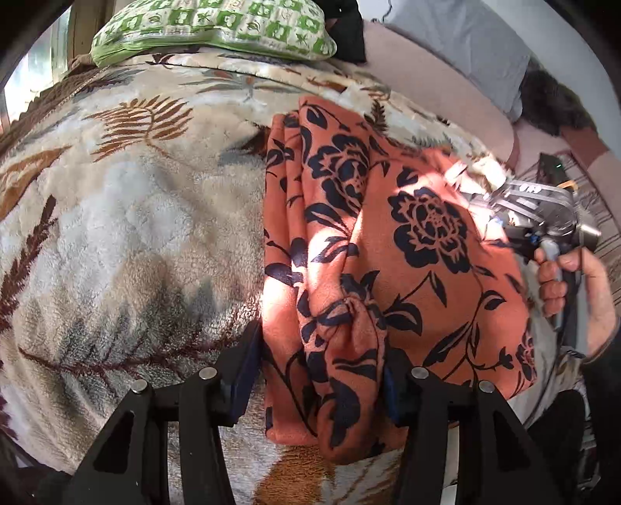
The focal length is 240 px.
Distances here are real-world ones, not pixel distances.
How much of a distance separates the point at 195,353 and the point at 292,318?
0.164ft

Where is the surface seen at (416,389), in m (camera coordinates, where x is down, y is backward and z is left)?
(0.042, -0.068, -0.037)

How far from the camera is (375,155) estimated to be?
0.153 m

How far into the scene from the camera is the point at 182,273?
0.112 metres

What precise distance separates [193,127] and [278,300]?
7.18 inches

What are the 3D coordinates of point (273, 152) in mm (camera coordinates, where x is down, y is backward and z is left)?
(-84, -159, 26)

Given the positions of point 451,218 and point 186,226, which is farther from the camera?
point 451,218

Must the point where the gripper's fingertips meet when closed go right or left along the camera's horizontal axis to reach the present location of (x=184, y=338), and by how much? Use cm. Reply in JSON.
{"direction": "left", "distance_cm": 5.9}

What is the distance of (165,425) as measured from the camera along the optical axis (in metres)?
0.060

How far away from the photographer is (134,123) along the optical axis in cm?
15.9

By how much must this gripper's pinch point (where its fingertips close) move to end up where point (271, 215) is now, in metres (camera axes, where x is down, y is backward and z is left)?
(-0.065, -0.004, 0.022)

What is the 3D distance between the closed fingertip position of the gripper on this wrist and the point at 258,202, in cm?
8.9

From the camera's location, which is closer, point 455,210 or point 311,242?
point 311,242

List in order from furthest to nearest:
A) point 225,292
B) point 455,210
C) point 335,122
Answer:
point 455,210, point 335,122, point 225,292

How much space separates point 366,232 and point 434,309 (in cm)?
5.6

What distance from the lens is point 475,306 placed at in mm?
126

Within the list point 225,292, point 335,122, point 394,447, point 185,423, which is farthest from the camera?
point 335,122

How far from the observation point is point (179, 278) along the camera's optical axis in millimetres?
110

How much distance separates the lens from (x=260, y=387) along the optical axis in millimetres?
103

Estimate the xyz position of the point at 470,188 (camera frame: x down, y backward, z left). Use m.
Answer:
(-0.086, -0.206, -0.176)

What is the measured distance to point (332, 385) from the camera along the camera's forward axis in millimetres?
81

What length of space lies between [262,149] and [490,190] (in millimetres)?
510

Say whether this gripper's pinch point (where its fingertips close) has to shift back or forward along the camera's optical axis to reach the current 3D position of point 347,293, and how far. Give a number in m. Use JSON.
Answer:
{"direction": "back", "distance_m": 0.035}

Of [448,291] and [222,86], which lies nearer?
[448,291]

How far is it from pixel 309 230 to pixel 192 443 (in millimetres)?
101

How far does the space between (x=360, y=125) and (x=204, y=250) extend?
14.4cm

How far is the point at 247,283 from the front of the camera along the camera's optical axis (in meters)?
0.125
